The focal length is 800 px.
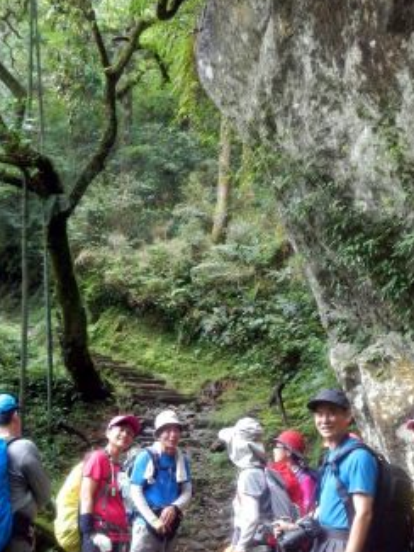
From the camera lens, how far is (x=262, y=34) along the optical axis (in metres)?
9.01

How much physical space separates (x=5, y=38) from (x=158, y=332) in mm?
7948

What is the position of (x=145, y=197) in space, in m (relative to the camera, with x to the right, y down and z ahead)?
(-1.93, -2.45, 25.30)

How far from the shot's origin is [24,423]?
47.7ft

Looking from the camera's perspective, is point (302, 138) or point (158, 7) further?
point (158, 7)

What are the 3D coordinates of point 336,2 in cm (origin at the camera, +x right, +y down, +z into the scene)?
(130, -273, 797)

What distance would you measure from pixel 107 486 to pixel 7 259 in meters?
19.5

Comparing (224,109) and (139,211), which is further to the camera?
(139,211)

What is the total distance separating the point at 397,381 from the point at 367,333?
892 millimetres

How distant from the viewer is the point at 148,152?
83.9 ft

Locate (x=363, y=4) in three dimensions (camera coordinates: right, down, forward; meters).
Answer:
(1.51, -2.61, 7.66)

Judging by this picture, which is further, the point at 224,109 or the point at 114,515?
the point at 224,109

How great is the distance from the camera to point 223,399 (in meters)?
16.5

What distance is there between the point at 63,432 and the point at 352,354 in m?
7.57

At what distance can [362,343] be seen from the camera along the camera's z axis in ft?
28.6

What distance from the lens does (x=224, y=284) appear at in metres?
19.9

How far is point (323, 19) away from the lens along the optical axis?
8.14 metres

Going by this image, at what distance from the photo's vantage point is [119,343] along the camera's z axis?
2103cm

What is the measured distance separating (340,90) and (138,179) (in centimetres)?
1795

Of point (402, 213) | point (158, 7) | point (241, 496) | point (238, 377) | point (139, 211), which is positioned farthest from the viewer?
point (139, 211)

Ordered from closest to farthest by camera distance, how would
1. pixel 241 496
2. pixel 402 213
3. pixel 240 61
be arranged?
pixel 241 496
pixel 402 213
pixel 240 61

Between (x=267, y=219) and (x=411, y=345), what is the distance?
1172 centimetres

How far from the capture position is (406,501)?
15.3ft
